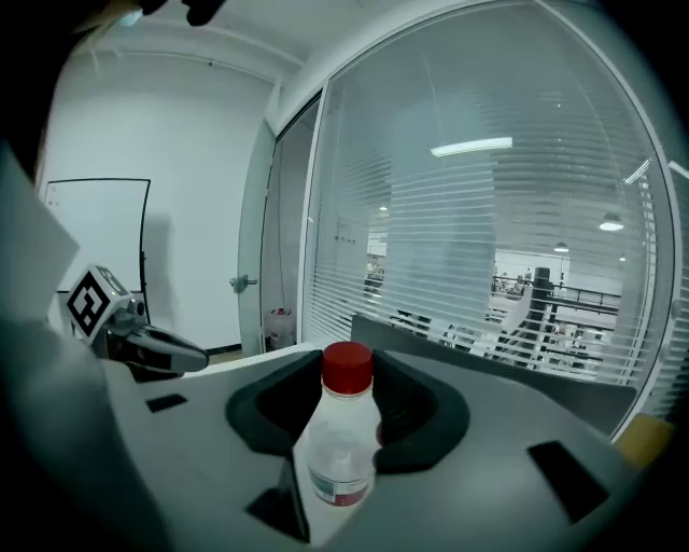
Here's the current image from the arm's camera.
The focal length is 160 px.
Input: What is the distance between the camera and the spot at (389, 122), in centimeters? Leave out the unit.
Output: 46.1
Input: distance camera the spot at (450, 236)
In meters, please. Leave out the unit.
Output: 0.378
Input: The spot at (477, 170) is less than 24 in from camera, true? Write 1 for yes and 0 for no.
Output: 1
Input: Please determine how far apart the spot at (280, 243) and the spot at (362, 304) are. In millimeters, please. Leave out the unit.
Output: 1613
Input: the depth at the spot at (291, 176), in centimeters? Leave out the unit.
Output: 187.1
